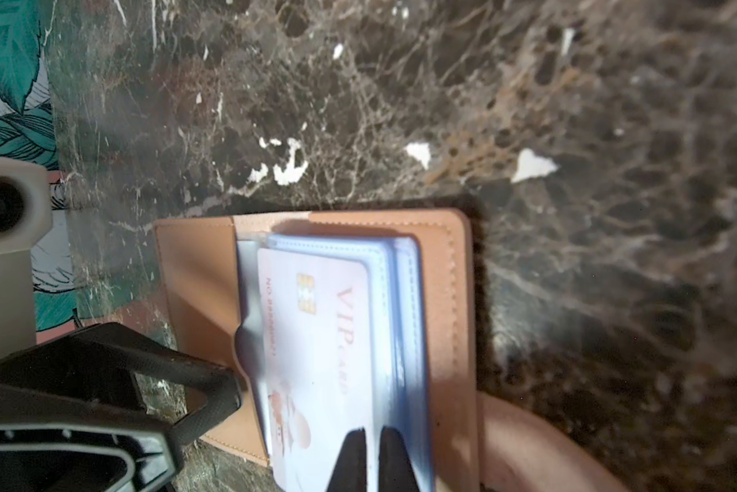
With x growing to the right, is centre_x minus the card holder located at [198, 253]'s x less than zero?
(A) no (B) yes
A
Because of the card holder located at [198, 253], which side of the frame is the safe lane, left or right?
(A) left (B) right
B
